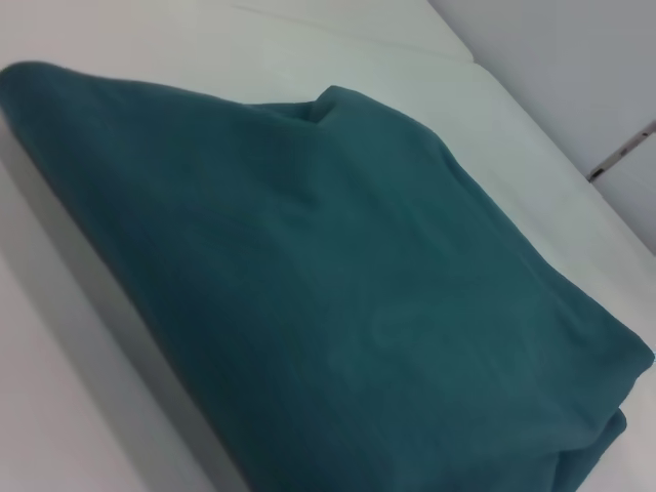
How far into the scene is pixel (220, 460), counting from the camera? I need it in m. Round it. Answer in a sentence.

In this image, the depth of pixel (220, 460) is roughly 0.20 metres.

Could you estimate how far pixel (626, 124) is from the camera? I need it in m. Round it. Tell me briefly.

Looking through the camera, pixel (626, 124) is about 0.69 metres away.

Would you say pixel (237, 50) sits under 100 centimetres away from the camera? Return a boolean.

True

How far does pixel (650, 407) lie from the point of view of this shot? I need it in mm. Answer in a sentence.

Relative to the camera, pixel (650, 407) sits at a depth of 418 millimetres.

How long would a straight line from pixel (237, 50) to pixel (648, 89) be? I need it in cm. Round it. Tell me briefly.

Between pixel (237, 50) and pixel (648, 89), the distance is 50 centimetres.

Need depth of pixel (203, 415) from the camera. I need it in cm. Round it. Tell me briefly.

The z-distance from the camera to pixel (203, 415) is 20 centimetres.

